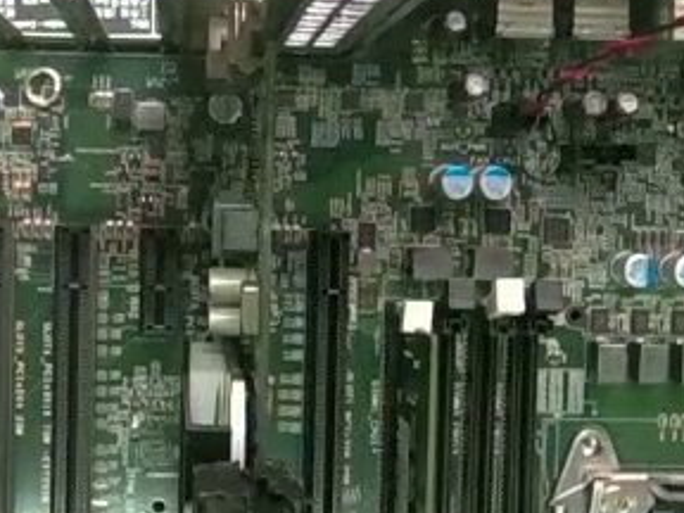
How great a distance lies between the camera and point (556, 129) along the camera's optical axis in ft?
0.788

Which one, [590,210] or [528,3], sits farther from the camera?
[590,210]

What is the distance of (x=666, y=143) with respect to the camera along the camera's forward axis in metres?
0.246

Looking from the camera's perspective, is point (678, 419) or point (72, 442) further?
point (678, 419)

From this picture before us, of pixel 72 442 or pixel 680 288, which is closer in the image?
pixel 72 442

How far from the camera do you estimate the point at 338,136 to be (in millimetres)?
233

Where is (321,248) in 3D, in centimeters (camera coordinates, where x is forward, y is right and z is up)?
(23.2, -0.5, 0.2)

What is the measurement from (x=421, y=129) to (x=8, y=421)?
0.409ft

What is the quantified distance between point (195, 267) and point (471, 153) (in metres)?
0.074

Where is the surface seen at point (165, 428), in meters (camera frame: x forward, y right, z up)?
(0.230, -0.044, -0.043)

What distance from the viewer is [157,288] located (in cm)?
22.6

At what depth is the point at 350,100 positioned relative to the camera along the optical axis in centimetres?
23.3

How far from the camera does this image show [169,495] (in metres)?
0.231

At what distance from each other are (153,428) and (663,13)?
0.154 m

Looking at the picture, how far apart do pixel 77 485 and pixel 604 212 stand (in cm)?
14.7

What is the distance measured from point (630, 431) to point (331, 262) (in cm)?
8.6

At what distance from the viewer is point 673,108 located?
24.6 cm

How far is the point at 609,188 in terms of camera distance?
24.4 cm

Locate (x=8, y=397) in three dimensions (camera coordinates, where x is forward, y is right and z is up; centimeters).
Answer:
(22.2, -8.1, -3.5)

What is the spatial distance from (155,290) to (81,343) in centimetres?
2.2

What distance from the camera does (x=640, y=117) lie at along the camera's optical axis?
244mm
